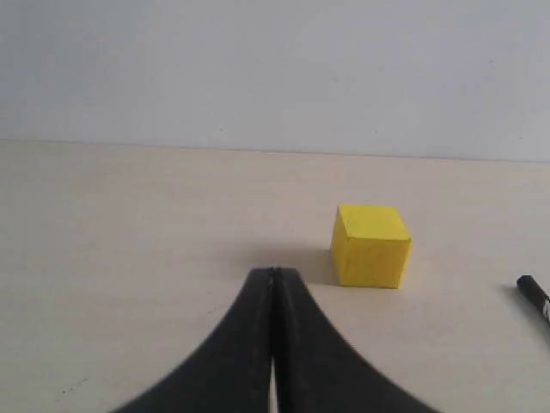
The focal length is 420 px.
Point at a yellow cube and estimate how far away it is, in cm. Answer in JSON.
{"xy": [369, 245], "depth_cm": 39.2}
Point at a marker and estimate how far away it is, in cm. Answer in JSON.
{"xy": [534, 295], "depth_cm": 40.5}
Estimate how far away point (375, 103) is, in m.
0.672
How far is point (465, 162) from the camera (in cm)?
67.9
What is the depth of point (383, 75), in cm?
65.0
